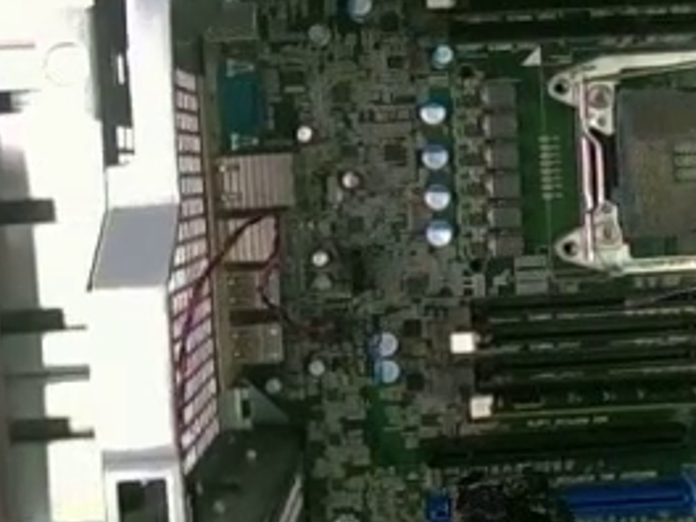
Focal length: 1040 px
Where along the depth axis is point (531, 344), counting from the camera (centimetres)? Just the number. 35
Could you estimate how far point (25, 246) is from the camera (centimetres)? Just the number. 39
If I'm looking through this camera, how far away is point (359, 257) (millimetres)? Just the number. 352
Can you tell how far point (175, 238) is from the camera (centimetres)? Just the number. 22
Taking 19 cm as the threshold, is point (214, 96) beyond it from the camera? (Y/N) Y
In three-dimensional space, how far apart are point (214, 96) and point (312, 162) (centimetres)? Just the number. 4
